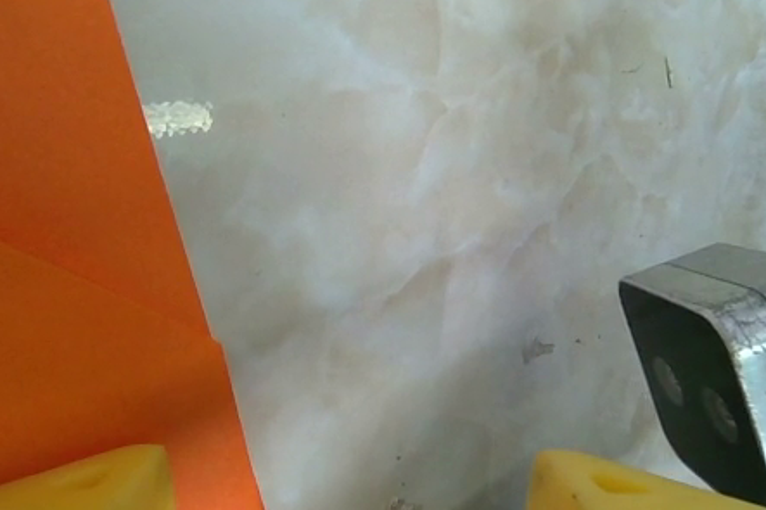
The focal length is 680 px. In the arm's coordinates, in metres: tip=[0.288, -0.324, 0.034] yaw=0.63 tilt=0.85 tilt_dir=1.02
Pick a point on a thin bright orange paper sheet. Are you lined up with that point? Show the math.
Thin bright orange paper sheet: pixel (4, 322)
Spot straight below the gripper: (258, 433)
Error right in the picture: about -0.037 m
Error up in the picture: about 0.027 m
Picture right, in the arm's axes = (cos(yaw), sin(yaw)) = (cos(0.63), sin(0.63)) = (0.808, 0.589)
Picture up, in the arm's axes = (-sin(yaw), cos(yaw)) = (-0.589, 0.808)
Move = error right * picture right + error up * picture up = -0.037 * (0.808, 0.589) + 0.027 * (-0.589, 0.808) = (-0.046, 0.000) m
Goal = tip + move = (0.288, -0.324) + (-0.046, 0.000) = (0.242, -0.324) m
Distance to move = sqrt((-0.046)^2 + 0.000^2) = 0.046 m
Lined up (within 0.02 m)? 0.046 >= 0.02, so no
